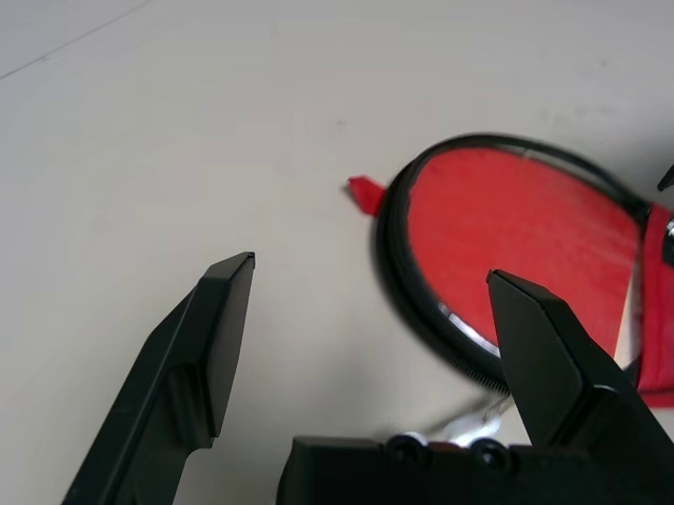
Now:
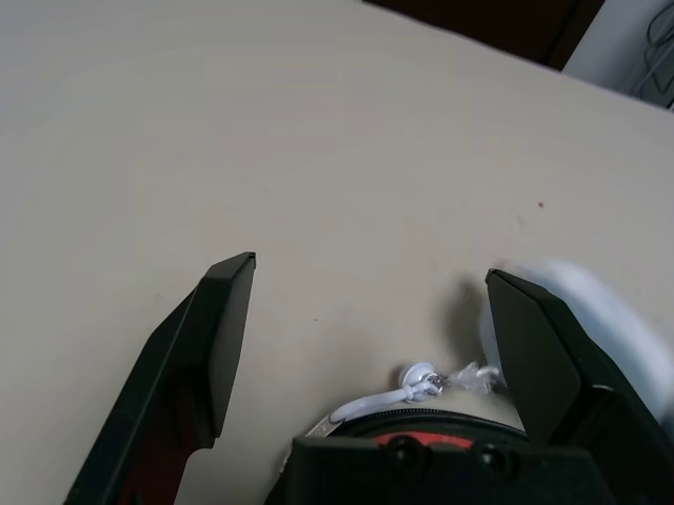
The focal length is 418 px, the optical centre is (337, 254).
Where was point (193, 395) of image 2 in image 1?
on the gripper
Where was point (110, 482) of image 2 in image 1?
on the gripper
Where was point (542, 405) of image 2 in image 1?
on the gripper
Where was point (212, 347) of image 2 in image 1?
on the gripper
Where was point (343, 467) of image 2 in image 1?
on the gripper
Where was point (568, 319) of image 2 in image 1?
on the gripper
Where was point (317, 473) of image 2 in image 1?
on the gripper
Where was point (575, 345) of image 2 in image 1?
on the gripper
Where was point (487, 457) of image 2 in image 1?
on the gripper
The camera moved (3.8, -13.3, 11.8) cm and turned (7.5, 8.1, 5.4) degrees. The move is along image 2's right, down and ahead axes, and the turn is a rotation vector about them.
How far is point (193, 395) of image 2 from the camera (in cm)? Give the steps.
Same point in image 1: it moves with the camera, so can't triangulate
Depth ~ 8.0 cm
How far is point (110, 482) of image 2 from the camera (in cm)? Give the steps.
Same point in image 1: it moves with the camera, so can't triangulate
Depth ~ 5.7 cm
